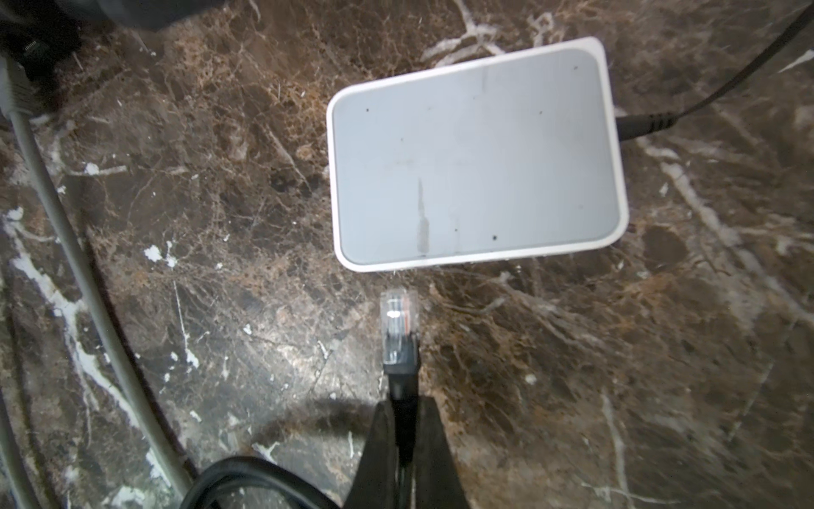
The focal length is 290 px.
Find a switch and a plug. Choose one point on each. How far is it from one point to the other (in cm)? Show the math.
Switch: at (476, 154), depth ≈ 10.8 cm
Plug: at (399, 325), depth ≈ 9.0 cm
Difference across the image ≈ 6.3 cm
Depth difference = 10.8 - 9.0 = 1.8 cm
Total distance = √(difference across the image² + depth difference²) = √(6.3² + 1.8²) = 6.6 cm
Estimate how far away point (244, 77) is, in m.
0.148
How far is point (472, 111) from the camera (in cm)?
11.0
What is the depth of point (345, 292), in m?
0.131
